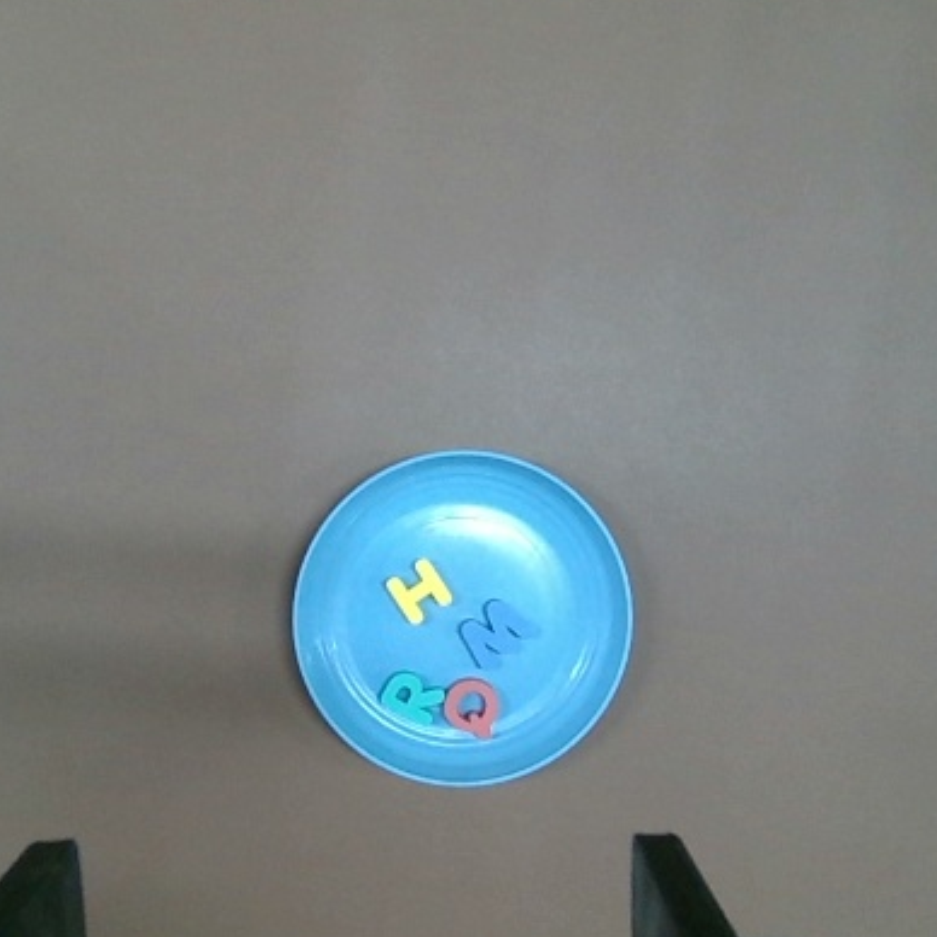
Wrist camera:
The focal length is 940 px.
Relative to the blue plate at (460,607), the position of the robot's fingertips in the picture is lower.
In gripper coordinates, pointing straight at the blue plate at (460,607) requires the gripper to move down.
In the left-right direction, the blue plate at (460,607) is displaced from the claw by 4 centimeters right.
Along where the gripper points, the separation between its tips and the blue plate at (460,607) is 39 centimeters.
